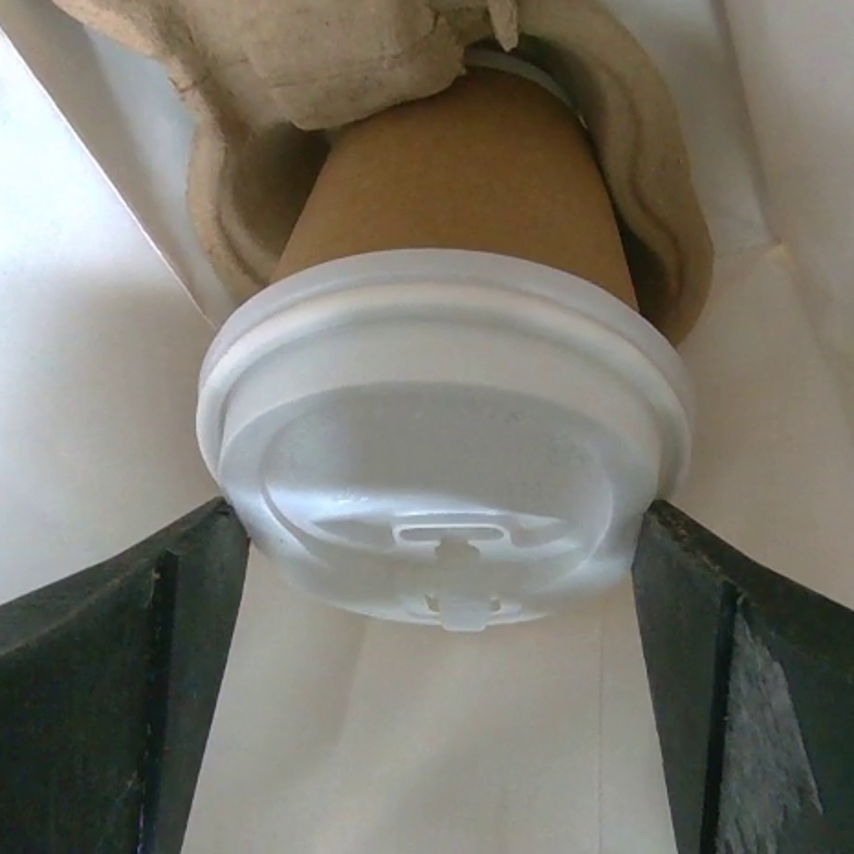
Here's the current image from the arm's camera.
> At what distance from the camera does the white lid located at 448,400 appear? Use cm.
about 11.3 cm
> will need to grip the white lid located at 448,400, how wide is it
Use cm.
about 8.2 cm
